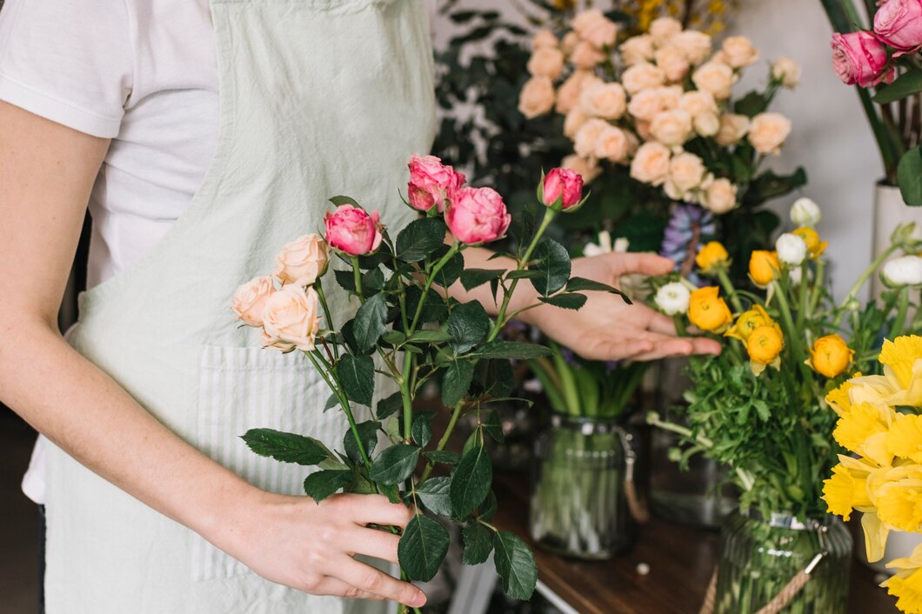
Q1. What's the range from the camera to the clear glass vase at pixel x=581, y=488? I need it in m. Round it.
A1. 1.8

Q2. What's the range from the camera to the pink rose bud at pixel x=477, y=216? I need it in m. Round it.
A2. 1.1

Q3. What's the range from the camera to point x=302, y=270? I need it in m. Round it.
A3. 1.1

